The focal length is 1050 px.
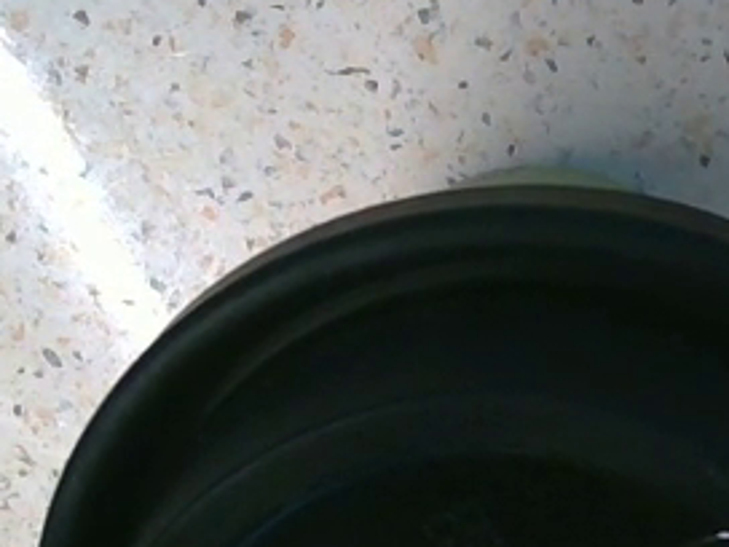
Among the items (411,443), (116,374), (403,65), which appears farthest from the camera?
(116,374)

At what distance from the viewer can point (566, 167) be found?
0.612 ft

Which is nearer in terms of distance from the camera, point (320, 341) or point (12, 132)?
point (320, 341)

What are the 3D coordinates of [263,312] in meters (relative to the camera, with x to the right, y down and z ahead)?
(-0.008, 0.003, 0.087)

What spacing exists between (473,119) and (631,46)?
30 millimetres

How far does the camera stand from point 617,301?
0.269 ft

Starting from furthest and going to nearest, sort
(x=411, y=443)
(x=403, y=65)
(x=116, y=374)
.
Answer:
(x=116, y=374) → (x=403, y=65) → (x=411, y=443)

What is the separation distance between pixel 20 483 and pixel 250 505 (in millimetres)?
162

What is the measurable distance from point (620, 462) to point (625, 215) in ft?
0.069

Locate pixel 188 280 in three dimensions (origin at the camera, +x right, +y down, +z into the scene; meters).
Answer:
(-0.032, 0.001, 0.205)

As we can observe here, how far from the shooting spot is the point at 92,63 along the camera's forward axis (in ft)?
0.649

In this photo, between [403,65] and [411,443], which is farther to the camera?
[403,65]

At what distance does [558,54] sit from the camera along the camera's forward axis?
7.17 inches

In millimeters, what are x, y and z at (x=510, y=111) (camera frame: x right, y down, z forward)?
(26, -29, 186)

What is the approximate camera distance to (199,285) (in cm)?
20.5

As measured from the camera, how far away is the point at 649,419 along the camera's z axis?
0.230ft

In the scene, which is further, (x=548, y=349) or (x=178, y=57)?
(x=178, y=57)

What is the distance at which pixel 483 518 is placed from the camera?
0.075m

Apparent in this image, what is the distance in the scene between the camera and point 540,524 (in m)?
0.075

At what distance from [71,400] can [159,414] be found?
133 millimetres

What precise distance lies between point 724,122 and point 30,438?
0.487 ft

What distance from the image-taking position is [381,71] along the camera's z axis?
18.9cm

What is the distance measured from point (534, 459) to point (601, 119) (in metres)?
0.122
